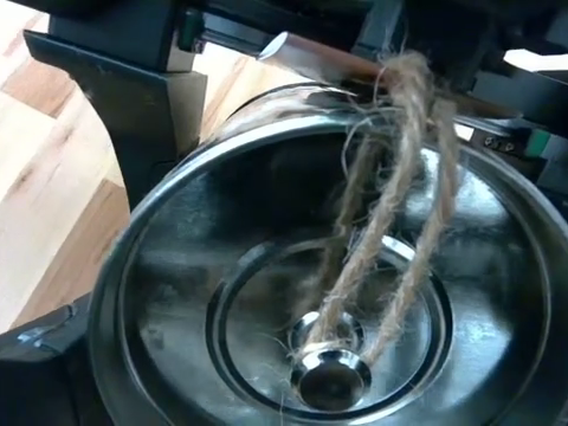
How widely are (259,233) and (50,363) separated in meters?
0.039

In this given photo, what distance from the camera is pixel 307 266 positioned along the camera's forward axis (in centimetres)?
7.1

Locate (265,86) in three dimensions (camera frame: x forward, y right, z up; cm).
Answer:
(29.4, -1.4, 9.6)

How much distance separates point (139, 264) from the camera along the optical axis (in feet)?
0.222

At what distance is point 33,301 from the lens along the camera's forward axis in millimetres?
227

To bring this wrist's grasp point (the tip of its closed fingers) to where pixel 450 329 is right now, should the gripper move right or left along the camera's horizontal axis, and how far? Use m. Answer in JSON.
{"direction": "right", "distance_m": 0.025}

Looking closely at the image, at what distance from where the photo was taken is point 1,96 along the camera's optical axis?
0.778 ft

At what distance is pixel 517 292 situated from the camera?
2.77 inches

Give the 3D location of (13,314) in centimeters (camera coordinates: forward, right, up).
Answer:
(22.3, -16.2, -6.1)

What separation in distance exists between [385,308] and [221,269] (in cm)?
3.1

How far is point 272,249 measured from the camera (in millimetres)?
71

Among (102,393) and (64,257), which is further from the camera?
(64,257)

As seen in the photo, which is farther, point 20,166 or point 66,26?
point 20,166

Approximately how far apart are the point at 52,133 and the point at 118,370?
0.227m

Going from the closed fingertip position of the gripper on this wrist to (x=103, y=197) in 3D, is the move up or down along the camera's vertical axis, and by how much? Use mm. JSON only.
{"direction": "up", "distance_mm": 30}

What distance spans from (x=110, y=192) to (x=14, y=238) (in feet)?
0.203

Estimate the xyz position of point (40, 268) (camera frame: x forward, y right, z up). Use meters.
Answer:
(0.231, -0.150, -0.034)

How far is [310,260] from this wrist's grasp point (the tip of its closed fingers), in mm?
40

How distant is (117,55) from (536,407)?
0.352 ft

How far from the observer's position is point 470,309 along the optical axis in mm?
74

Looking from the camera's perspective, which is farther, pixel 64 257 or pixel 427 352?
pixel 64 257

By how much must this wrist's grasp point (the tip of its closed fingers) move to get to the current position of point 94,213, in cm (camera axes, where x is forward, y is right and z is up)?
(13.5, -13.0, 2.0)

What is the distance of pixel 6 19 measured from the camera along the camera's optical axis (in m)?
0.244

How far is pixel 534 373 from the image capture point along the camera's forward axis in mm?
73

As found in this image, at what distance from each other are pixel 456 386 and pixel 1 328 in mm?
250
